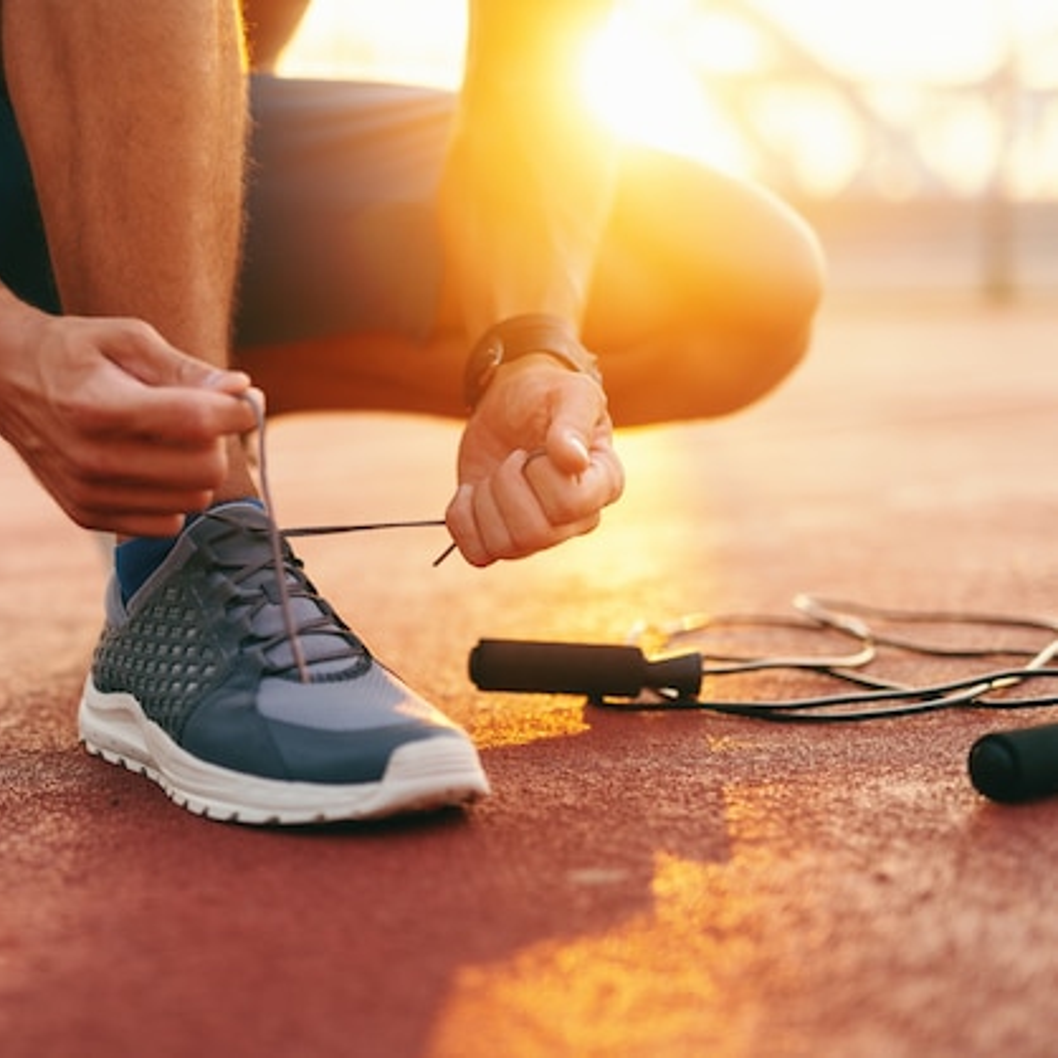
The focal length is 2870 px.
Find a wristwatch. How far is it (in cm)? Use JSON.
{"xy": [520, 348], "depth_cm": 186.8}
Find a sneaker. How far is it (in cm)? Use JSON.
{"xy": [256, 697], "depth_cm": 164.0}
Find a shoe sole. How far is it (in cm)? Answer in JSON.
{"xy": [277, 798], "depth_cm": 159.7}
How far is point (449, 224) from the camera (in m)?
2.147
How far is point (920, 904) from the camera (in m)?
1.460
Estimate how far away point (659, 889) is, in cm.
149.3
